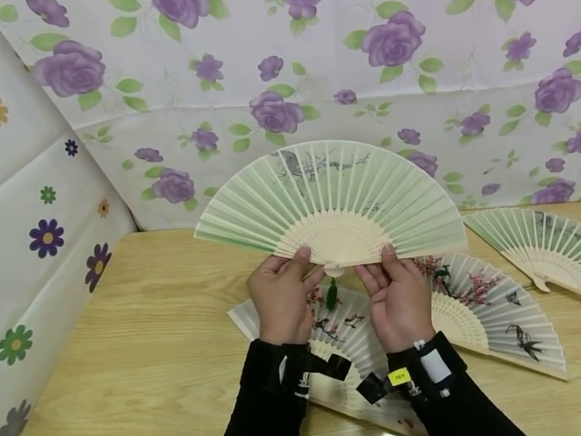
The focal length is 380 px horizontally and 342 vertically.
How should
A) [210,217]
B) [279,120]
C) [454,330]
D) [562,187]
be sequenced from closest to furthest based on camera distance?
[210,217] < [454,330] < [279,120] < [562,187]

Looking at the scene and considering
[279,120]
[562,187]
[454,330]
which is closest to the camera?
[454,330]

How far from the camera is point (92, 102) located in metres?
0.581

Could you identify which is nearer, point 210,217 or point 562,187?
point 210,217

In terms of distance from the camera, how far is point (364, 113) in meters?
0.593

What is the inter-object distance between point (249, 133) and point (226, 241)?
0.738 feet

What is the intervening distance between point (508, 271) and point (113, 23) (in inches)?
28.56

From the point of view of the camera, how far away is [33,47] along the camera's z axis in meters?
0.500

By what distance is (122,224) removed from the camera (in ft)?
2.592

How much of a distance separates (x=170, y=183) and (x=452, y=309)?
548 millimetres

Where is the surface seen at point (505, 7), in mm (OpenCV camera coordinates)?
(283, -309, 451)

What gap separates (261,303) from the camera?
18.57 inches

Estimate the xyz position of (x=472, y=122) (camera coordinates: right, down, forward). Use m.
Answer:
(0.298, -0.174, 0.577)

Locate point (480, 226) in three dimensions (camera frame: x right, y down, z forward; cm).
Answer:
(36.5, 1.9, 68.6)

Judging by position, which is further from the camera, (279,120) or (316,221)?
(279,120)

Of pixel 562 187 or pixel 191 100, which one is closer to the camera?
pixel 191 100

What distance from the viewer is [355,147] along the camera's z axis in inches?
20.02

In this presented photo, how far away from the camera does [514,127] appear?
58.9 cm

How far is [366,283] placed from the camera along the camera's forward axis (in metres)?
0.509

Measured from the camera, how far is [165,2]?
1.631ft

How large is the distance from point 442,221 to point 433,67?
0.252 metres

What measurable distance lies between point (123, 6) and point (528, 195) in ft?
2.490

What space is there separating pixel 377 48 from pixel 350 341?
47.5cm
